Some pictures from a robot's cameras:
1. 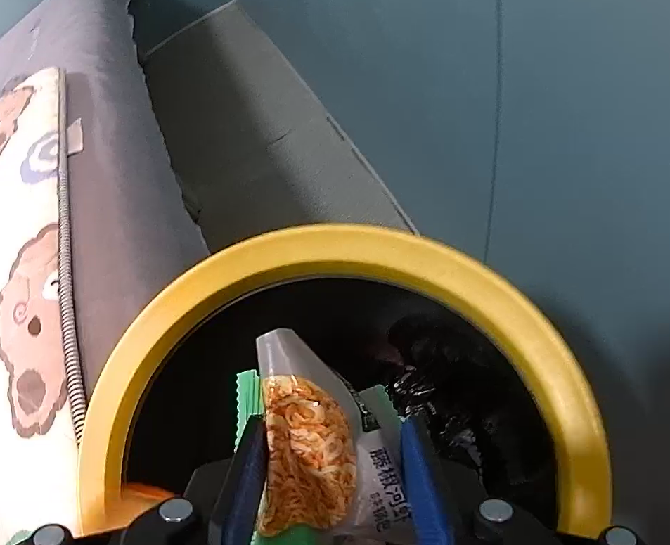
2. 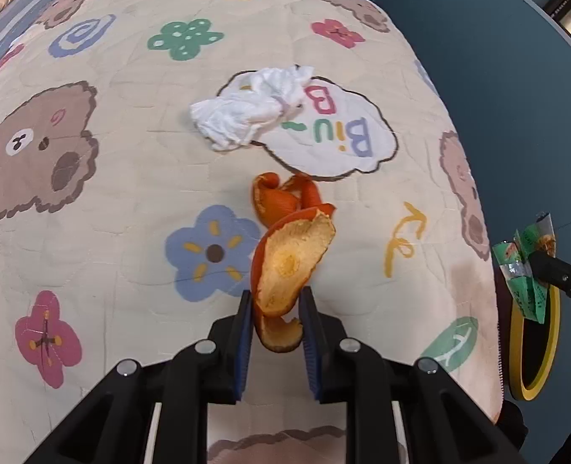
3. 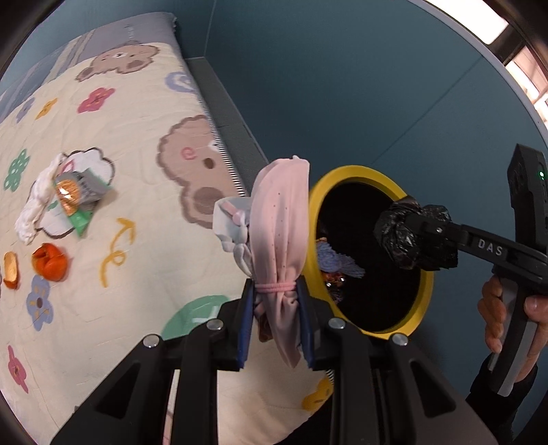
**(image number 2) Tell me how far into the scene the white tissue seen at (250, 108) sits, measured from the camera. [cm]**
21.0 centimeters.

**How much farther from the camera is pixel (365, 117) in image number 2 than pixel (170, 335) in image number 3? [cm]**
8.3 centimeters.

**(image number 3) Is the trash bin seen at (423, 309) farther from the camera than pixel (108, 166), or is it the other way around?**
The trash bin seen at (423, 309).

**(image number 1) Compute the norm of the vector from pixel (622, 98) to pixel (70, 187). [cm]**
48.3 centimeters.

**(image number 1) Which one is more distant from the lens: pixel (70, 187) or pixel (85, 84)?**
Pixel (85, 84).

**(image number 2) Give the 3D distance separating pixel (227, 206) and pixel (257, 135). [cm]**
7.6 centimeters.

